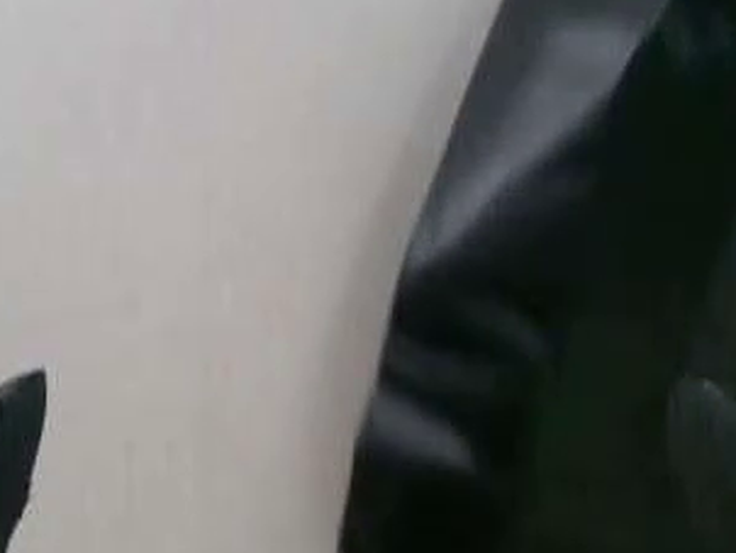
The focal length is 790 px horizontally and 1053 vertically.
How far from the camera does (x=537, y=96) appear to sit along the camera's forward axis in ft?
1.328

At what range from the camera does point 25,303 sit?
41.5 centimetres

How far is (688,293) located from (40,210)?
0.341m

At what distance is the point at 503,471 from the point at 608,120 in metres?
0.133

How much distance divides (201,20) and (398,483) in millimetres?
210

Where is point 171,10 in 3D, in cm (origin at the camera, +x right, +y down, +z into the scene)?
(-10.4, -10.4, 42.5)

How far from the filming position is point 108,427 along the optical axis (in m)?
0.428

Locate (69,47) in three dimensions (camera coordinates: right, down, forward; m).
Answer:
(-0.156, -0.090, 0.414)

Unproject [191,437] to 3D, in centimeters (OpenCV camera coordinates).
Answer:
(-10.0, 6.8, 43.8)

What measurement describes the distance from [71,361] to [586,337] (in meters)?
0.270

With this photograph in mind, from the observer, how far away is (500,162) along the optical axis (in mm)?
396

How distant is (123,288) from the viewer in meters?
0.426

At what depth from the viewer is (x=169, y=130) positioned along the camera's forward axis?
0.427m

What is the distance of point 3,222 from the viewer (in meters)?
0.411

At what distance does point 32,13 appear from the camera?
40.9 centimetres

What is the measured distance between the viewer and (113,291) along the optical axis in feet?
1.395

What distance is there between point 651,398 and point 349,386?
0.160m

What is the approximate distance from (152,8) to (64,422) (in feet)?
0.571
